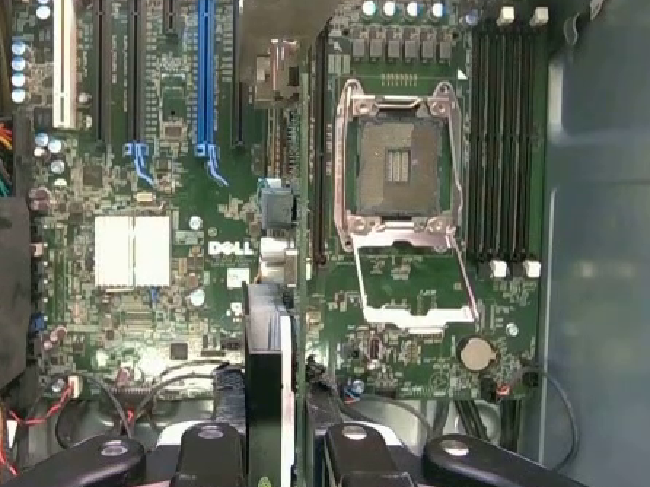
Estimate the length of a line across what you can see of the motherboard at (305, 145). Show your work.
Real span ≈ 31.0 cm
Endpoints: (16, 145), (541, 145)
Apparent span = 541 - 16 = 525 px
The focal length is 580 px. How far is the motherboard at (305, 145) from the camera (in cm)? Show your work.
Depth = focal length * real span / apparent span = 580 * 31.0 / 525 = 34.2 cm
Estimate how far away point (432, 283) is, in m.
0.350
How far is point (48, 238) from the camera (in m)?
0.342
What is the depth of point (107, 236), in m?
0.338
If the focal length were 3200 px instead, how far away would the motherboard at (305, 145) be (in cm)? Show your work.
Depth = focal length * real span / apparent span = 3200 * 31.0 / 525 = 189.0 cm
